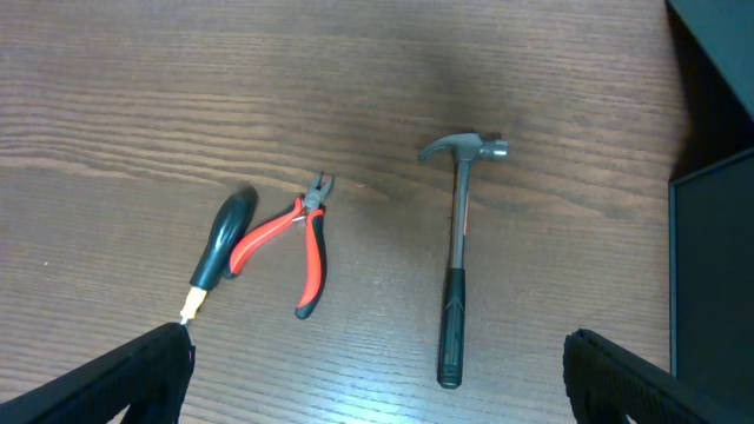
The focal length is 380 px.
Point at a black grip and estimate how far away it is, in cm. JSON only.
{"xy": [454, 300], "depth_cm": 27.1}
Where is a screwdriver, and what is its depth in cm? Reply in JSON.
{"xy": [231, 223], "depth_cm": 28.7}
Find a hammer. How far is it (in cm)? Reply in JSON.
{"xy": [469, 148], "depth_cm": 29.0}
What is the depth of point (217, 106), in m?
0.33
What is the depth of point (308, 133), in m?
0.32
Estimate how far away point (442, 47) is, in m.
0.32
